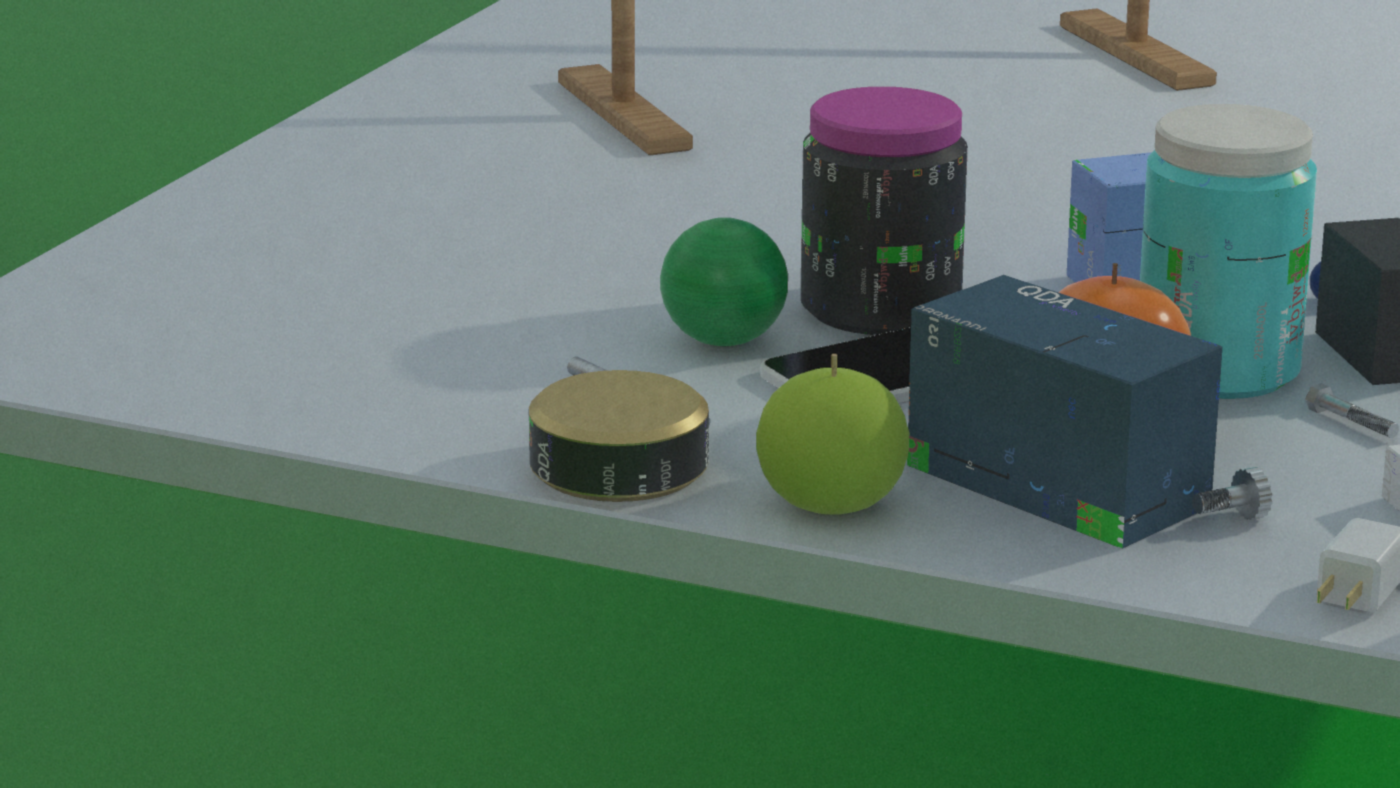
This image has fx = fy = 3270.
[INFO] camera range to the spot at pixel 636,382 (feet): 5
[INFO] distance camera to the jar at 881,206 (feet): 6
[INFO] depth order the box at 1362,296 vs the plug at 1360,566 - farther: box
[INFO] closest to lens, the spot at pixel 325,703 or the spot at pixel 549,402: spot at pixel 549,402
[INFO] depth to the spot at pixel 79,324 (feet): 6
